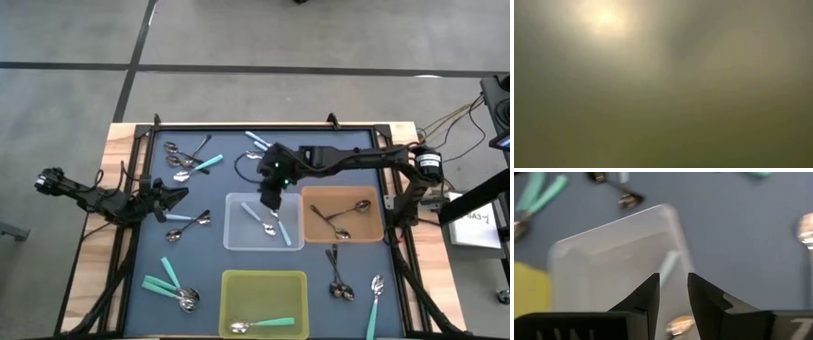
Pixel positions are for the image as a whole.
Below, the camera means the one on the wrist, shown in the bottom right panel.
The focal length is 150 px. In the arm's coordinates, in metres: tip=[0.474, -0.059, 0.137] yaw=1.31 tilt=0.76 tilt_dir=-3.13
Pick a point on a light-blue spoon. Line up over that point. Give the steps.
Light-blue spoon: pixel (668, 263)
Spot straight below the gripper: (691, 298)
Offset right in the image: about -0.032 m
Offset up in the image: about 0.055 m
Image right, in the arm's axes = (cos(yaw), sin(yaw)) = (cos(1.31), sin(1.31)) = (0.258, 0.966)
Image up, in the arm's axes = (-sin(yaw), cos(yaw)) = (-0.966, 0.258)
Move = offset right * image right + offset up * image up = -0.032 * (0.258, 0.966) + 0.055 * (-0.966, 0.258) = (-0.061, -0.017) m
Target = tip + move = (0.474, -0.059) + (-0.061, -0.017) = (0.413, -0.076) m
Distance to move = sqrt((-0.061)^2 + (-0.017)^2) = 0.063 m
Already lined up (within 0.02 m)? 0.063 >= 0.02, so no
